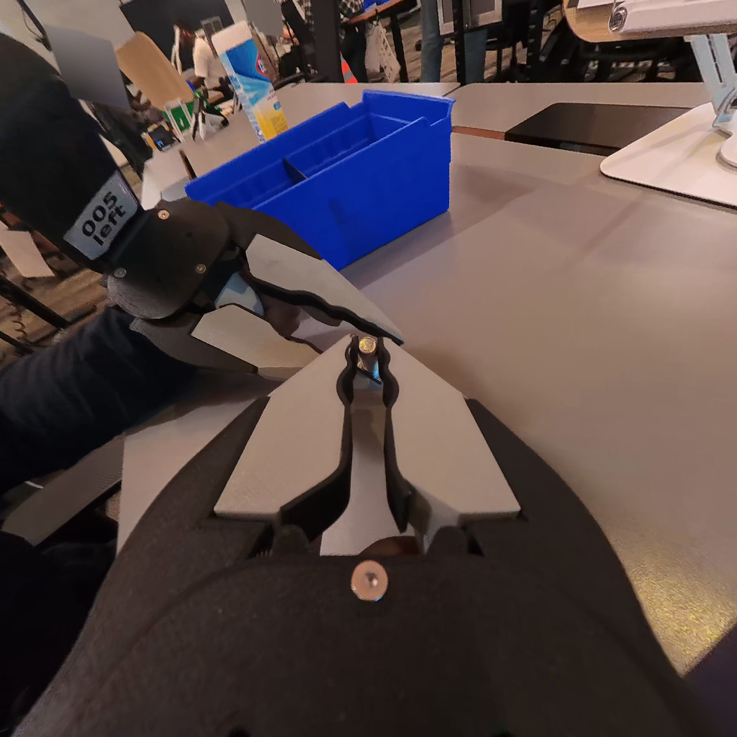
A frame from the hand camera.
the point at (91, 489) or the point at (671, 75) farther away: The point at (671, 75).
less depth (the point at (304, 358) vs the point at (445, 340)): The point at (304, 358).
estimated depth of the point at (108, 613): 4.9 centimeters.
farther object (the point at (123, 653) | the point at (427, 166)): The point at (427, 166).
